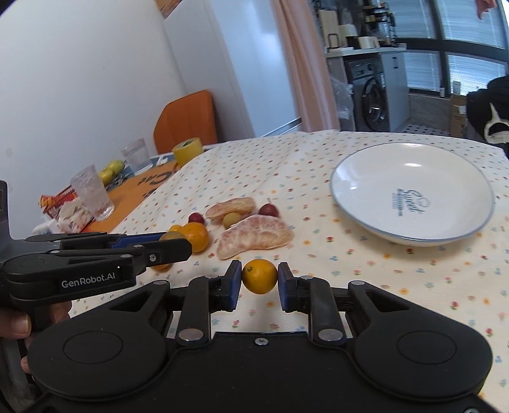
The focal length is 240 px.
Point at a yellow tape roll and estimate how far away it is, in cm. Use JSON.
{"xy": [186, 151], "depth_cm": 57.8}
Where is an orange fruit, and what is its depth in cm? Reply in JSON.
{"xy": [258, 273], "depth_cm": 12.7}
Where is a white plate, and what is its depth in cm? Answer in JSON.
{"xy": [414, 194], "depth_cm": 25.8}
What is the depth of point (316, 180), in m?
0.357
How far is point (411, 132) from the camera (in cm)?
200.2
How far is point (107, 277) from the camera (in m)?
0.105
